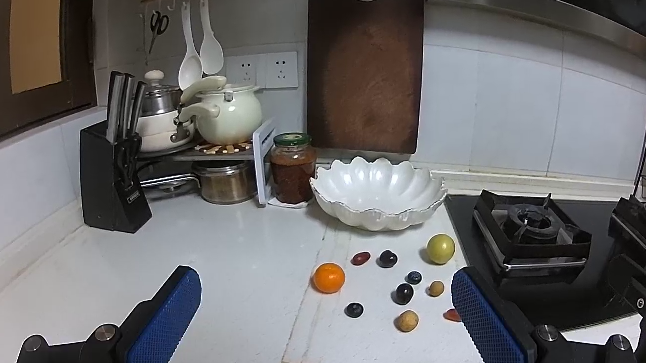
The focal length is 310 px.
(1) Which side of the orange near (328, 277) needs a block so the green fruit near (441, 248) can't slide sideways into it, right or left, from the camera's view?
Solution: right
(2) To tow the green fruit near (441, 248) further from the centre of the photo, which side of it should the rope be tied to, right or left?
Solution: right
